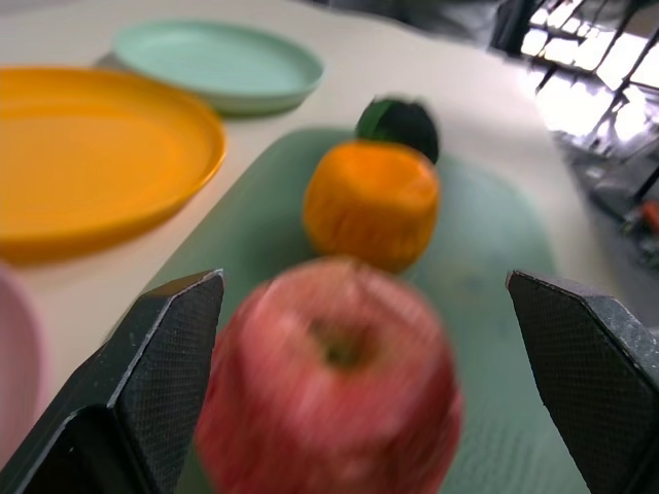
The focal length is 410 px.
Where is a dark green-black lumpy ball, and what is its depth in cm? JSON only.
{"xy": [392, 120], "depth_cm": 27.7}
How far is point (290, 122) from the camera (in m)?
0.36
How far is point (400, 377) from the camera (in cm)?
9.6
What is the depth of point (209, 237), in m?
0.23
